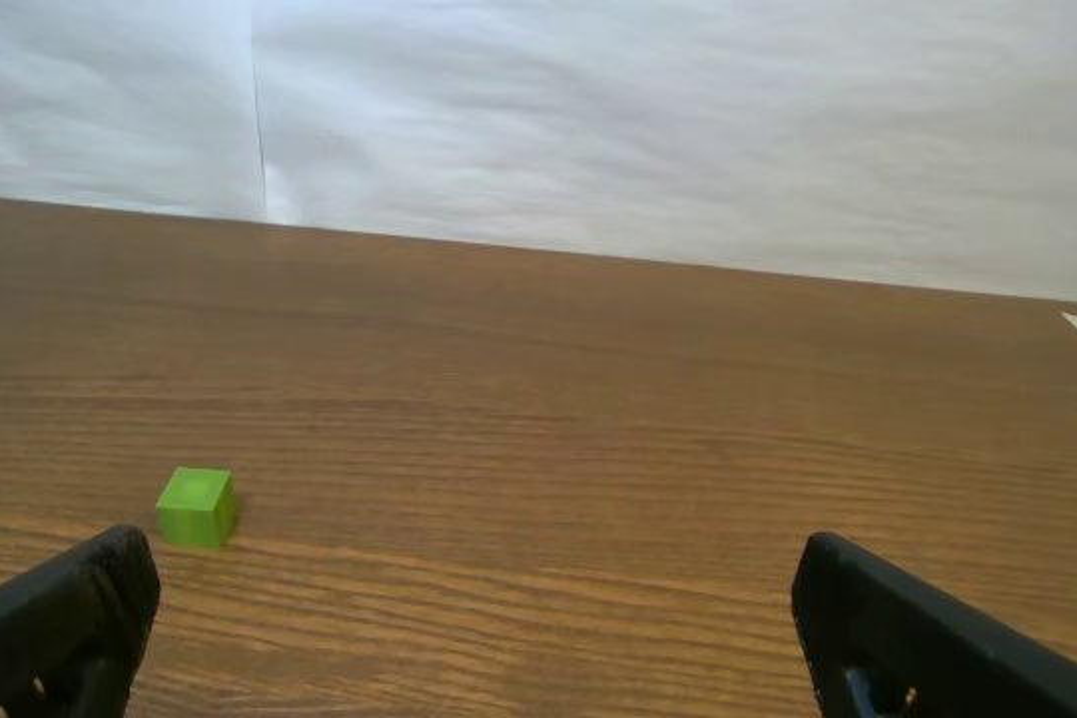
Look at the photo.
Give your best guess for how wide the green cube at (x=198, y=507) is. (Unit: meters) ~0.036 meters.
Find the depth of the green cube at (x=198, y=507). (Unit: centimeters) ~29.5 centimeters.
